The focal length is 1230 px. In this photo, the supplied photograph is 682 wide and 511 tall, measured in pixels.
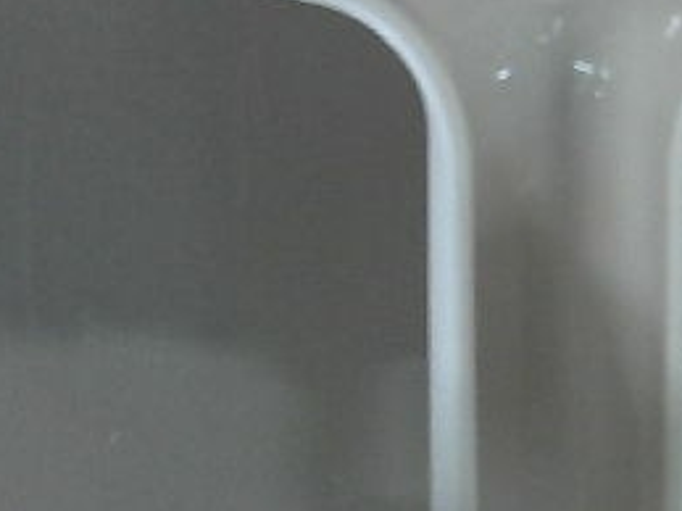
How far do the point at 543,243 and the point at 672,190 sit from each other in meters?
0.019

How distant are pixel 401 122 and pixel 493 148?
48 mm

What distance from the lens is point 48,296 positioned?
21.7 centimetres

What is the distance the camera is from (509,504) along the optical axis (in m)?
0.160

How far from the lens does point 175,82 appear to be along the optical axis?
207mm

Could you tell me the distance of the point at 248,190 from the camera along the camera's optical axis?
0.693 feet

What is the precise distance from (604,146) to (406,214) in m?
0.060

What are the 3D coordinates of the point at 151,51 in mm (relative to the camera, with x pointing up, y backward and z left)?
(33, -206, 30)

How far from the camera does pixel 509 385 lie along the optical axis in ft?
0.530

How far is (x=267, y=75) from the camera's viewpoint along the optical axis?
0.206 m

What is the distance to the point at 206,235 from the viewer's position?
214mm

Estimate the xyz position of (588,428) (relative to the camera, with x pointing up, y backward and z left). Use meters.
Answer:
(-0.023, -0.159, -0.032)

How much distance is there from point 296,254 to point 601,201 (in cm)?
7.0

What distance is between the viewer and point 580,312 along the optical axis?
0.159m

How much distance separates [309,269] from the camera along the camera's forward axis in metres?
0.215

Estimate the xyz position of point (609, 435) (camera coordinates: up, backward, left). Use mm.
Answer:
(-23, -157, -35)

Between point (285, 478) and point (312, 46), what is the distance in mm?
77
